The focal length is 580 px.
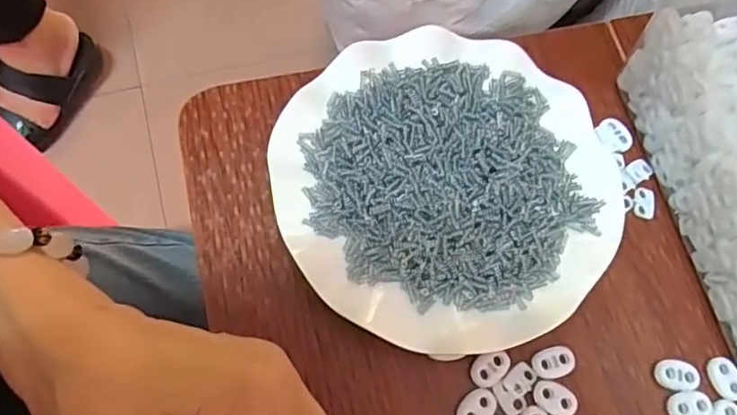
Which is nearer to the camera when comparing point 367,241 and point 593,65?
point 367,241

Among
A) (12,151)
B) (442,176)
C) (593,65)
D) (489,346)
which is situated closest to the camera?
(489,346)

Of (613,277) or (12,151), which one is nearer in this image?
(613,277)

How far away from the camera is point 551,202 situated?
32.1cm

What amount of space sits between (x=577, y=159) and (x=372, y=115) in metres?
0.120

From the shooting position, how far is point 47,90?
83.1 centimetres

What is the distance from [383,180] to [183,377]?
0.534 feet

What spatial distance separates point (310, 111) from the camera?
323 mm

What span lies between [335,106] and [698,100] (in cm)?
19.5

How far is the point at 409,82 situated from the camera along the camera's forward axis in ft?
1.110

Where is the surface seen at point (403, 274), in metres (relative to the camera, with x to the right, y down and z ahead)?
(0.018, 0.035, 0.303)

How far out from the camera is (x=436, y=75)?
34.2 cm

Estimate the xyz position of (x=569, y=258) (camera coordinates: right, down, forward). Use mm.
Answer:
(108, 27, 310)

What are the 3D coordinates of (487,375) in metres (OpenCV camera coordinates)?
(0.062, 0.087, 0.299)

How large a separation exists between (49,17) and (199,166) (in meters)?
0.627

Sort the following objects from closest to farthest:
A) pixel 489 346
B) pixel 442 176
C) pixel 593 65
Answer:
pixel 489 346, pixel 442 176, pixel 593 65

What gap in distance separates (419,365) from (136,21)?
1.051 metres

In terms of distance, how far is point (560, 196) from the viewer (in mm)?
323

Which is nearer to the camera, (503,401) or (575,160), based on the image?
(503,401)

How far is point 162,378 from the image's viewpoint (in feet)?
0.622

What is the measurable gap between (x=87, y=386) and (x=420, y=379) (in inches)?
6.62

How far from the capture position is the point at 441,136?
331 mm

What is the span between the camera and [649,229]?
0.343m
